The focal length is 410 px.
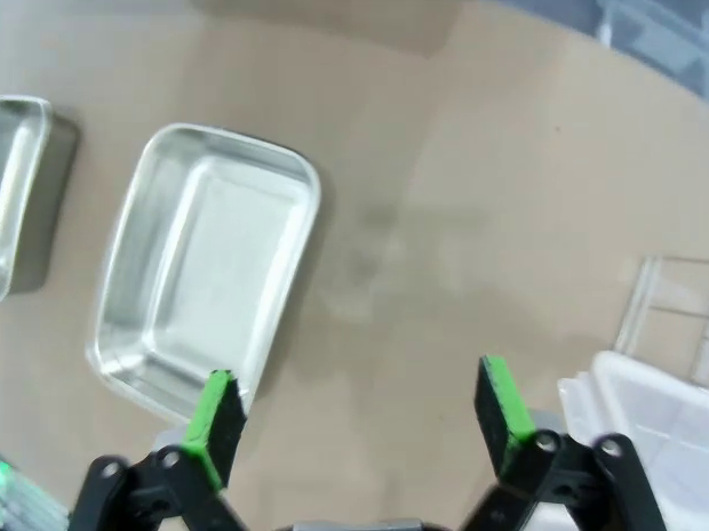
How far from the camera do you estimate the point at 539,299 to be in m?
0.27

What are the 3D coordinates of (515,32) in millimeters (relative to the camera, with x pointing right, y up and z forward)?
(125, 183, 274)

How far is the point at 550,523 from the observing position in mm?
222

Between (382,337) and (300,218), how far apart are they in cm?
10.1

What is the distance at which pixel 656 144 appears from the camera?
259mm

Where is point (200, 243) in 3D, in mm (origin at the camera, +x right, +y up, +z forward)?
(-116, 17, 300)

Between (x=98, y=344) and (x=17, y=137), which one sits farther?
(x=17, y=137)

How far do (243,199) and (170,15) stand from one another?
7.96 inches

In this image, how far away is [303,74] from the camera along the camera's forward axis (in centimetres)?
29.3

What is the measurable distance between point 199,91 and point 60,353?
27.2cm

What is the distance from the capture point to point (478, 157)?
0.28 meters

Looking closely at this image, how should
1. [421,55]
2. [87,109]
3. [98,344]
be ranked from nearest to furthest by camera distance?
1. [98,344]
2. [421,55]
3. [87,109]

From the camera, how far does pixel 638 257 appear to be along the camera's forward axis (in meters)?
0.26

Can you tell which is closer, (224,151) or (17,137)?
(224,151)

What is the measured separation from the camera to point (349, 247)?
288mm

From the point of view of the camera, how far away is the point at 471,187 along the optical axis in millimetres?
278

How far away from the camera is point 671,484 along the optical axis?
253 millimetres

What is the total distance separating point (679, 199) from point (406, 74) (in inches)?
9.39

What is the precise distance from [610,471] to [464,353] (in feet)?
0.67

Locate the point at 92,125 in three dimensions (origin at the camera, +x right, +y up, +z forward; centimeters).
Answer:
(-24.1, 13.2, 31.5)

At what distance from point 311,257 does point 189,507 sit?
0.738 ft

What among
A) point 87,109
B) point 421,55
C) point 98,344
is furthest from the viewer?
point 87,109

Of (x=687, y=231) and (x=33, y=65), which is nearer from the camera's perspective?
(x=687, y=231)
